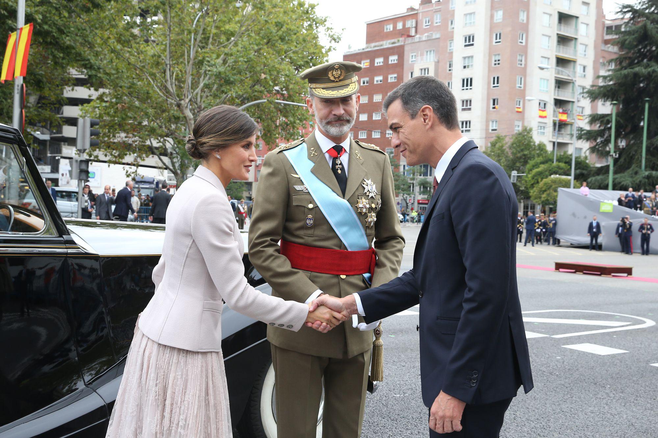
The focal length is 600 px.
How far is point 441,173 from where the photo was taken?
2.36 m

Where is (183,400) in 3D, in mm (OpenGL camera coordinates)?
(-560, -699, -2311)

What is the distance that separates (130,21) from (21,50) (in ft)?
55.6

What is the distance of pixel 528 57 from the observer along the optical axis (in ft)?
226

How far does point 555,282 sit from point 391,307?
12159mm

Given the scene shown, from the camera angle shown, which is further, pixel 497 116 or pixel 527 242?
pixel 497 116

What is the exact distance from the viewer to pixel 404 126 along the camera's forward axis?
238cm

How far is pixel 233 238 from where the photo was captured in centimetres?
240

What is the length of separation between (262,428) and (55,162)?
61713 millimetres

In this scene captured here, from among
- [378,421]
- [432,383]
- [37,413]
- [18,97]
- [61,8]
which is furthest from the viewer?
[61,8]

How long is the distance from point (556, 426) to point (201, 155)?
3.31m

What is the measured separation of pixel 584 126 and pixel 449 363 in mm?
77770

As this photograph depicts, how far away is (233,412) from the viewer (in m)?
3.16

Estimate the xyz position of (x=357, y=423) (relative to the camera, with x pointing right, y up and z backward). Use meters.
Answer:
(0.14, -0.99, -2.89)

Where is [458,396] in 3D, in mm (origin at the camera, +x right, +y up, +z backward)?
(435, -597, -2018)

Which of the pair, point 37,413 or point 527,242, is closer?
point 37,413

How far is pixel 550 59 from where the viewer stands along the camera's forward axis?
229 feet

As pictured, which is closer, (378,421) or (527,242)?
(378,421)

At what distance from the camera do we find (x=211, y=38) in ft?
95.5

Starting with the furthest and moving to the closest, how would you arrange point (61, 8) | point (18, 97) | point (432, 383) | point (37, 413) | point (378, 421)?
1. point (61, 8)
2. point (18, 97)
3. point (378, 421)
4. point (37, 413)
5. point (432, 383)

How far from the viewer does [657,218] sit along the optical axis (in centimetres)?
2702

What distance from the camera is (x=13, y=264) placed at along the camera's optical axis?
2555 millimetres

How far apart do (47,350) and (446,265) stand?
1807 millimetres
